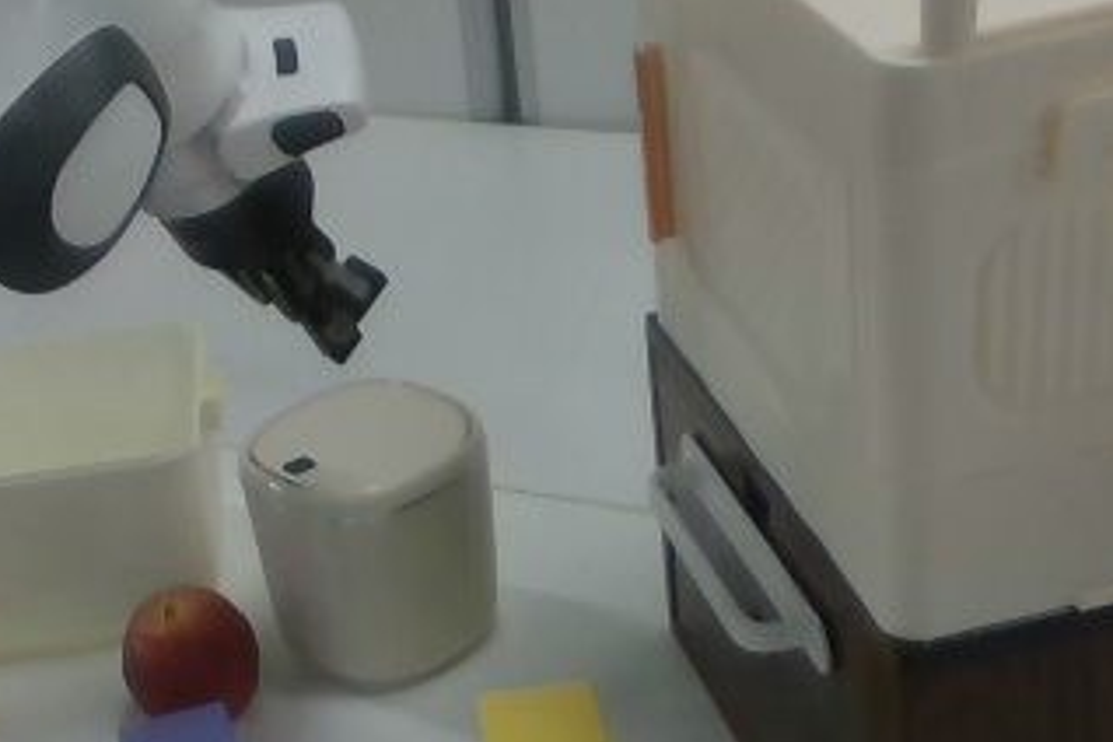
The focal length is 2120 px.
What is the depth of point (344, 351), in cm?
112.9
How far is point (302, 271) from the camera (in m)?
1.03
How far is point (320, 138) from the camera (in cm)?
95.5
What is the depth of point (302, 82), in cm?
94.2
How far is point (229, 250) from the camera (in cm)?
100.5
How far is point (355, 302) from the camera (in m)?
1.04
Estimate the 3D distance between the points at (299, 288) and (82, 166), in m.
0.23
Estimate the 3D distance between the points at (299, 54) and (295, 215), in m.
0.09
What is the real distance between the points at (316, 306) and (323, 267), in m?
0.06
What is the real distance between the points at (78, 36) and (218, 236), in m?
0.16
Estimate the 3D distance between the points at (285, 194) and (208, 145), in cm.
7.0
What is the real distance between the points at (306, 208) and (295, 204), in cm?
0.9
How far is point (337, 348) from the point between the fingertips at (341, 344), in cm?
1.5
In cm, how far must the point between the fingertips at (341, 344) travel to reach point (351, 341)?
1.7
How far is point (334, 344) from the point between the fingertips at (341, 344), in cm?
1.8
